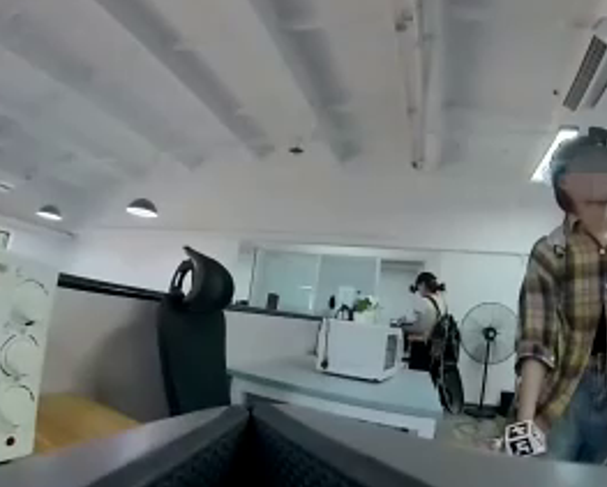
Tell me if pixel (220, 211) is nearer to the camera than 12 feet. No.
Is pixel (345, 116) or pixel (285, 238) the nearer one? It's pixel (345, 116).
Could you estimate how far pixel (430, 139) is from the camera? I'd say 14.5 feet.
